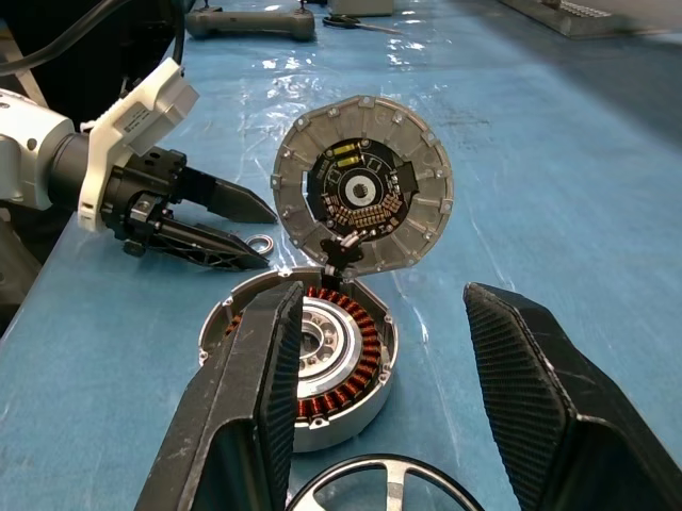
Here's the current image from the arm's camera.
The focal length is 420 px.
The z-distance from the camera to the spoked rotor at pixel column 395, row 471 is 16.1 centimeters.
Out of the surface at column 658, row 148 and the surface at column 58, row 484, the one further from the camera is the surface at column 658, row 148.
Checking the surface at column 393, row 48 against the surface at column 209, row 118, the one with less depth is the surface at column 209, row 118.
Out of the surface at column 489, row 135 and the surface at column 312, row 219, the one further from the camera is the surface at column 489, row 135.
Along the camera's viewing axis, the surface at column 588, row 169 is 38.0 centimeters out.
